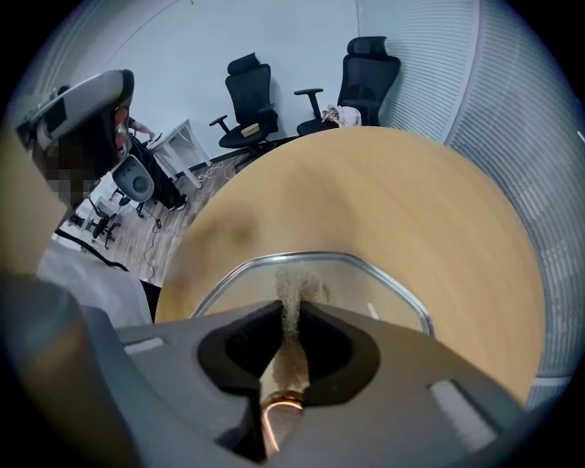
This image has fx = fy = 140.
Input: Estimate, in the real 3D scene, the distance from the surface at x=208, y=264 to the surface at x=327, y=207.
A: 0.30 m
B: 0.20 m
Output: B: 0.20 m
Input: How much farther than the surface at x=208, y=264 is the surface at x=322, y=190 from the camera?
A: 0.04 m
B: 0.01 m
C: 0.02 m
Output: A: 0.04 m
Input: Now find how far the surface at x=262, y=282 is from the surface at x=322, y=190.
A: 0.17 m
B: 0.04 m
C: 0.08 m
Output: A: 0.17 m
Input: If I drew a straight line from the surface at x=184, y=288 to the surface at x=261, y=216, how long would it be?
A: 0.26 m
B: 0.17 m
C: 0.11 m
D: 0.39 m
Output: B: 0.17 m
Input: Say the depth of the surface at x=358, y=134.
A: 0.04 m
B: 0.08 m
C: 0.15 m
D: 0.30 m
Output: D: 0.30 m
